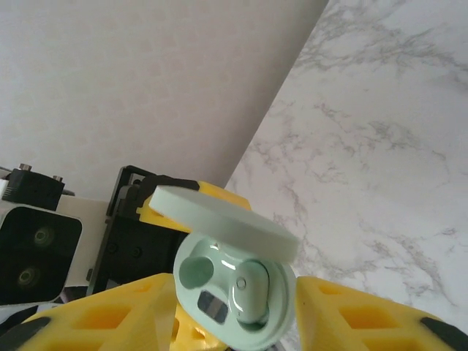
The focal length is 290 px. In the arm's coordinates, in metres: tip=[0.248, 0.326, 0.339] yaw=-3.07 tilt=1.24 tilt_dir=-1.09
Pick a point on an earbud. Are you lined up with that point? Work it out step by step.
Earbud: at (248, 289)
Spot straight below the gripper: (263, 293)
Error right in the picture ≈ -0.004 m
Error up in the picture ≈ 0.001 m
Picture right, in the arm's axes = (cos(yaw), sin(yaw)) = (cos(-3.07), sin(-3.07)) = (-0.997, -0.072)
Picture up, in the arm's axes = (-sin(yaw), cos(yaw)) = (0.072, -0.997)
Move = error right * picture right + error up * picture up = -0.004 * (-0.997, -0.072) + 0.001 * (0.072, -0.997) = (0.004, -0.001) m
Target = tip + move = (0.248, 0.326) + (0.004, -0.001) = (0.252, 0.325) m
Length of the move = sqrt(0.004^2 + (-0.001)^2) = 0.004 m
Lined up (within 0.02 m)? 0.004 < 0.02, so yes
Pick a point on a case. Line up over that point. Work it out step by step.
Case: at (274, 322)
Spot straight below the gripper: (263, 293)
Error right in the picture ≈ -0.002 m
Error up in the picture ≈ -0.009 m
Picture right, in the arm's axes = (cos(yaw), sin(yaw)) = (cos(-3.07), sin(-3.07)) = (-0.997, -0.072)
Picture up, in the arm's axes = (-sin(yaw), cos(yaw)) = (0.072, -0.997)
Move = error right * picture right + error up * picture up = -0.002 * (-0.997, -0.072) + (-0.009) * (0.072, -0.997) = (0.001, 0.009) m
Target = tip + move = (0.248, 0.326) + (0.001, 0.009) = (0.249, 0.335) m
Length of the move = sqrt(0.001^2 + 0.009^2) = 0.009 m
Lined up before moving (within 0.02 m)? 0.009 < 0.02, so yes
